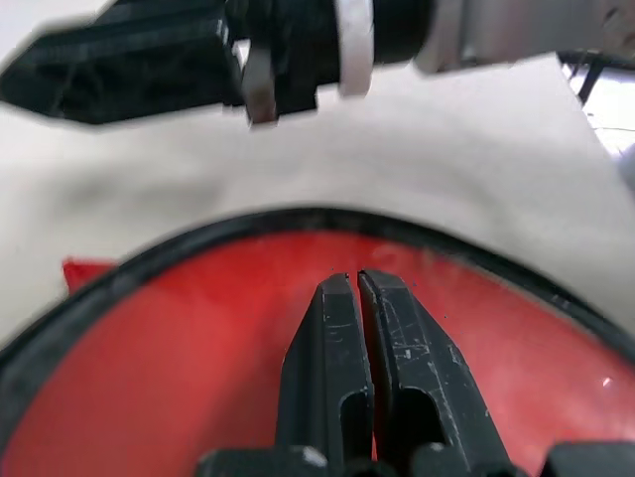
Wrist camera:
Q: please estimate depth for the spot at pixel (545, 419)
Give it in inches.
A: 4.0
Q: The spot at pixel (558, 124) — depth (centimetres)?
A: 25.1
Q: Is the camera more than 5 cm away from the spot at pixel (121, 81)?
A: yes
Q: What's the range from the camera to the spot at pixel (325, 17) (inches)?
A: 4.5
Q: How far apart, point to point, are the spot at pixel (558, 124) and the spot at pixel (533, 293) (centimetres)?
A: 17.1
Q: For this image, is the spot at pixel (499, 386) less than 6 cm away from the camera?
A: no
